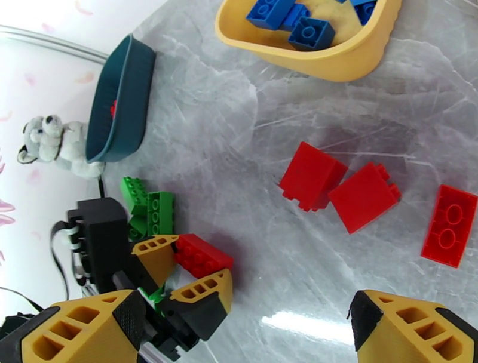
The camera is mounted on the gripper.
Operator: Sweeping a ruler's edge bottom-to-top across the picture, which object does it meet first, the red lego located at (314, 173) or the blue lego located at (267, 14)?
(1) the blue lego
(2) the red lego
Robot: (2)
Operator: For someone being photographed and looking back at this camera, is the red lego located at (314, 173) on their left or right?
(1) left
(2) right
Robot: (1)
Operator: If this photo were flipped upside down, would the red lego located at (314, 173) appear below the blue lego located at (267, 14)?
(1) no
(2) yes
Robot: (1)
